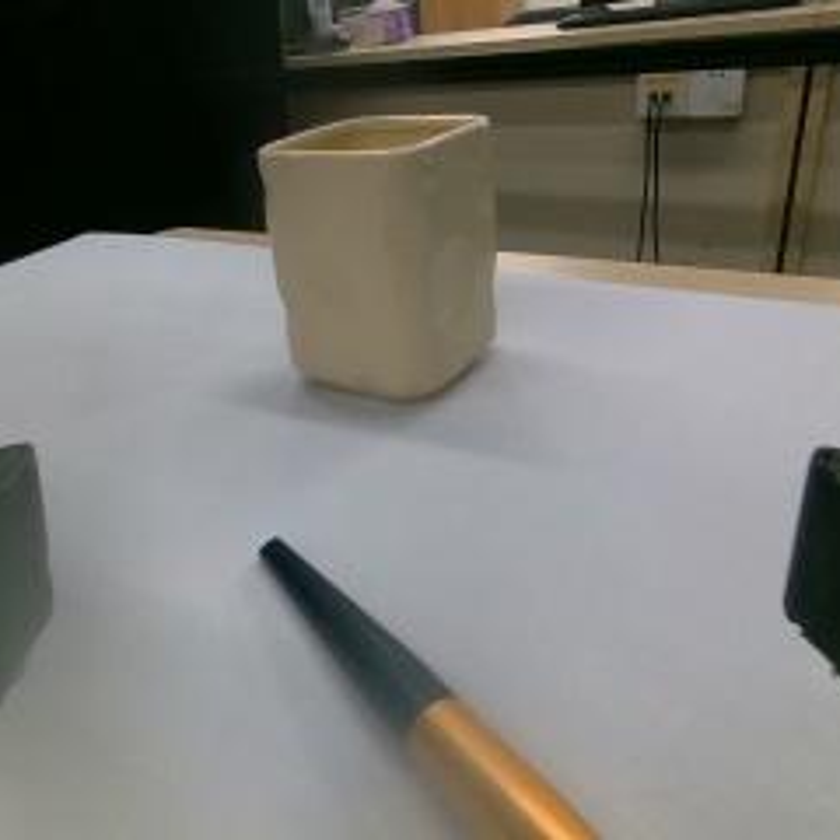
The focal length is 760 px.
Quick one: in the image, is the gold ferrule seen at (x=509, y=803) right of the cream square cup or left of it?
right

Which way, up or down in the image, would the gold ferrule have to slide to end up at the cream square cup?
up

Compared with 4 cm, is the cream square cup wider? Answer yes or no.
yes

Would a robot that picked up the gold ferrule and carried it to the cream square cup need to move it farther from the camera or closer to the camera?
farther

